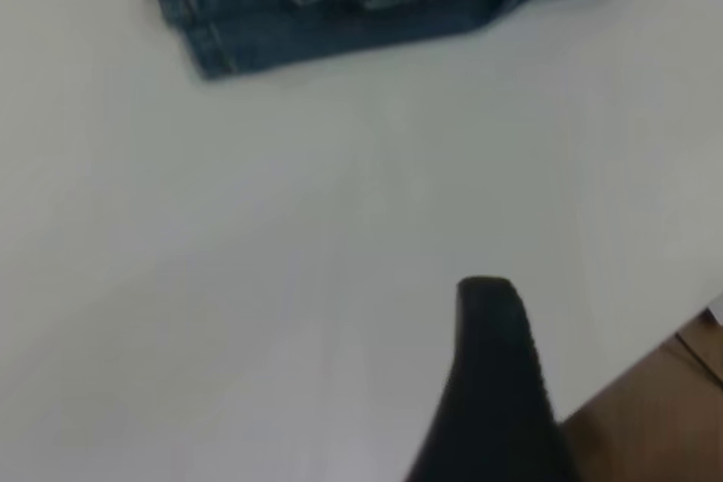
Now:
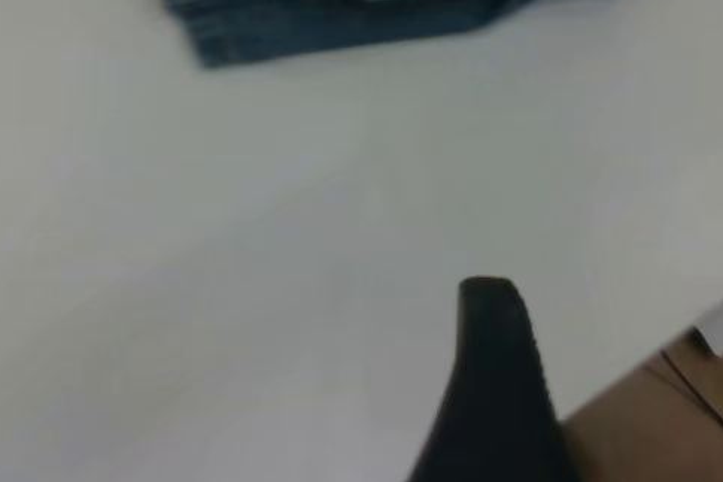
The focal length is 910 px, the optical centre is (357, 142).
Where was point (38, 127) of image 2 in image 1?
[44, 143]
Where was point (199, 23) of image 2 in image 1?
[197, 35]
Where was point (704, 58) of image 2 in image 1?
[703, 51]
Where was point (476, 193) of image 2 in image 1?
[480, 195]
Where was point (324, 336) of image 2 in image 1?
[335, 343]
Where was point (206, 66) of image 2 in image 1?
[205, 77]
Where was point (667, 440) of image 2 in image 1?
[673, 410]
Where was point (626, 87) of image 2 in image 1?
[627, 83]
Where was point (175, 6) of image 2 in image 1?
[173, 19]
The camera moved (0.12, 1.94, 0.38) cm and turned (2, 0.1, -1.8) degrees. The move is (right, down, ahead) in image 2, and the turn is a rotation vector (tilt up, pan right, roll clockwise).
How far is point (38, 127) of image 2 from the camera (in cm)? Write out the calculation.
Match in image 1: (44, 143)
Lens distortion: small
With the camera's turn undone = (44, 143) rotated by (-2, -0.1, 1.8) degrees = (42, 165)
Shift in y = 165 - 127 = 38 px
Pixels from centre = 165 - 142 = 23 px
Depth = (focal length * move down - pixels from centre * move ahead) / shift = (910 * 1.94 - 23 * 0.38) / 38 = (1765.4 - 8.74) / 38 = 1756.66 / 38 = 46.2 cm
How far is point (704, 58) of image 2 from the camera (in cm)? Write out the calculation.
Match in image 1: (703, 51)
Lens distortion: small
With the camera's turn undone = (703, 51) rotated by (-2, -0.1, 1.8) degrees = (702, 94)
Shift in y = 94 - 58 = 36 px
Pixels from centre = 94 - 142 = -48 px
Depth = (focal length * move down - pixels from centre * move ahead) / shift = (910 * 1.94 - (-48) * 0.38) / 36 = (1765.4 - (-18.24)) / 36 = 1783.64 / 36 = 49.5 cm
